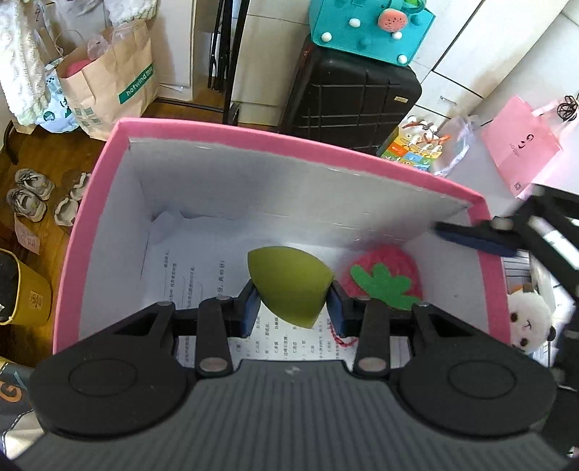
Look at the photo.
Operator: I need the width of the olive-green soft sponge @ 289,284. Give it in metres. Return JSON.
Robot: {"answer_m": 0.046}
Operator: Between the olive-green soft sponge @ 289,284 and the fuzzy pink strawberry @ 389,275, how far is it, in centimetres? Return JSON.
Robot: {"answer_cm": 8.7}
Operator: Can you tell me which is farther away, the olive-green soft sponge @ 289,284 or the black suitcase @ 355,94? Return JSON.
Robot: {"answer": "black suitcase"}
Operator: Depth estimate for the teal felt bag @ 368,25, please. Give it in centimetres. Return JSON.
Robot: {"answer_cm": 51.4}
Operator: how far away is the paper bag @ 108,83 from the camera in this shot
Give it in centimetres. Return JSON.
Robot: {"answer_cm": 55.3}
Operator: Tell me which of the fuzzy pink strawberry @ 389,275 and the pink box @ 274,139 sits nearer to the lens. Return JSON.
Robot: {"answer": "pink box"}
